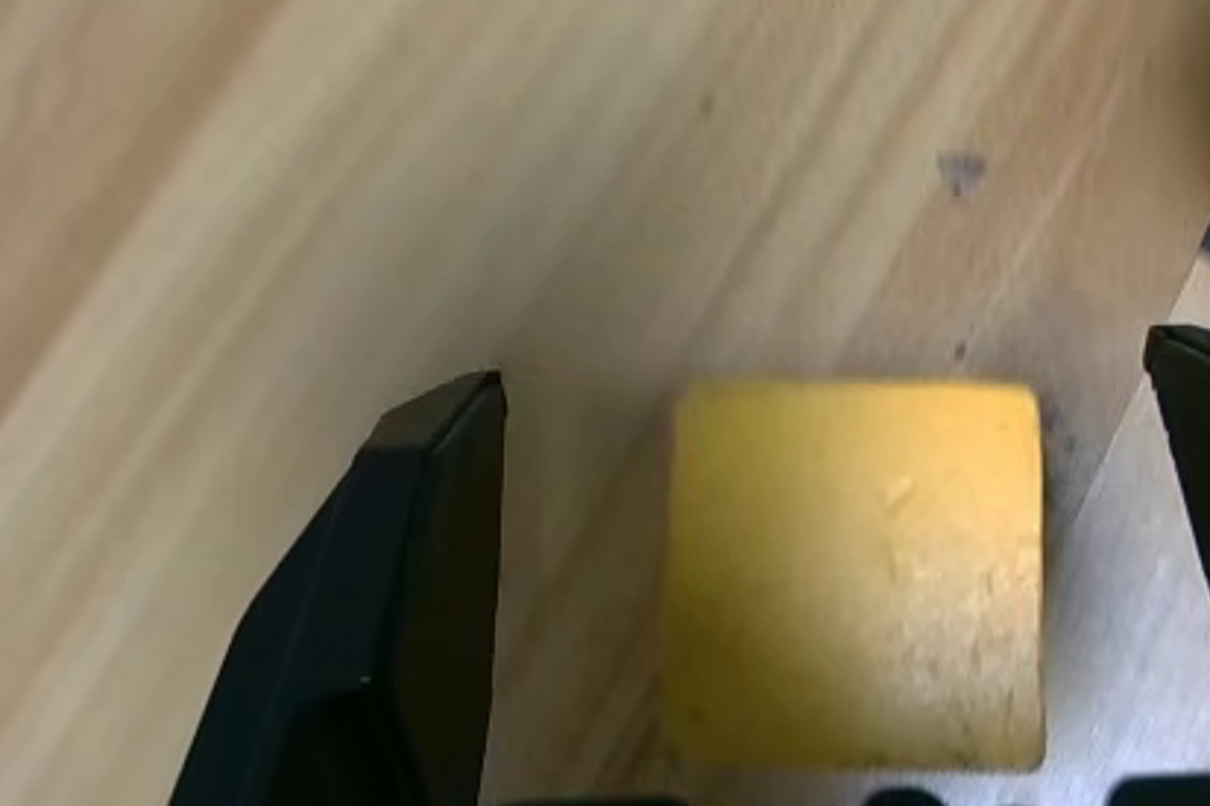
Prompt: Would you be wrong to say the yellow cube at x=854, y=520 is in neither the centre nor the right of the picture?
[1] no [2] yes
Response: [2] yes

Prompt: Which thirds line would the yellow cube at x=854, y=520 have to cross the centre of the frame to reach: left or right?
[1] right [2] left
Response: [2] left

